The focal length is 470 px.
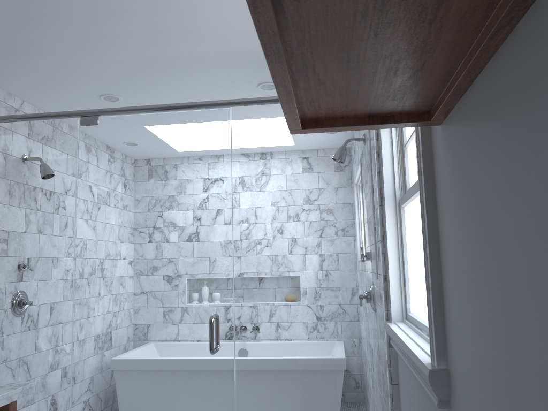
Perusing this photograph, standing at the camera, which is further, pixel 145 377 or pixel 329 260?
pixel 329 260

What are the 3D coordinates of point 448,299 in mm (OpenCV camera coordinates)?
(412, 223, 1119)

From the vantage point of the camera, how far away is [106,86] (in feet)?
9.87

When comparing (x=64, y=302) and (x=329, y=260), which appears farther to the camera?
(x=329, y=260)

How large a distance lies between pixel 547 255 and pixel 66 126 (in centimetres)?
711

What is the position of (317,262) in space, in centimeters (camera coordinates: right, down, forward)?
(61, 80, 666)

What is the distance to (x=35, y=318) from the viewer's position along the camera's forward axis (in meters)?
5.08

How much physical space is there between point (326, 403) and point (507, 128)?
4986 millimetres

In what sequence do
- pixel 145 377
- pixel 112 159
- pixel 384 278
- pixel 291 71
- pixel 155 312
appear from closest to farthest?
pixel 291 71 < pixel 384 278 < pixel 145 377 < pixel 155 312 < pixel 112 159

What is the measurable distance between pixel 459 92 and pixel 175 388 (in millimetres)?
4872

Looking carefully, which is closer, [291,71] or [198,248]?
[291,71]

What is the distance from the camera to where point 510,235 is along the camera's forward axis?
711mm

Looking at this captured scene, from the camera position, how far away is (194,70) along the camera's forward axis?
2803 mm

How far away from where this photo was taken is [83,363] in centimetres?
525

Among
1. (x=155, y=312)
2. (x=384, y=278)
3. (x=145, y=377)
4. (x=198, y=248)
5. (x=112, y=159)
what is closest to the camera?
(x=384, y=278)

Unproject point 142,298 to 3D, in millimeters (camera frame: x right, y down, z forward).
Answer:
(-1761, 1246, 6334)

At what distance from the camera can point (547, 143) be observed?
58cm

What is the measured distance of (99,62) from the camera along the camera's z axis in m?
2.66

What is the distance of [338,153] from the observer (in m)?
6.15

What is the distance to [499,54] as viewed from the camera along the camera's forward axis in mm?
727

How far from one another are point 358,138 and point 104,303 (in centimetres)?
386

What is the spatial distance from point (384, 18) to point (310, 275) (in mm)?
6021

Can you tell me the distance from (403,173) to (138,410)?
421cm
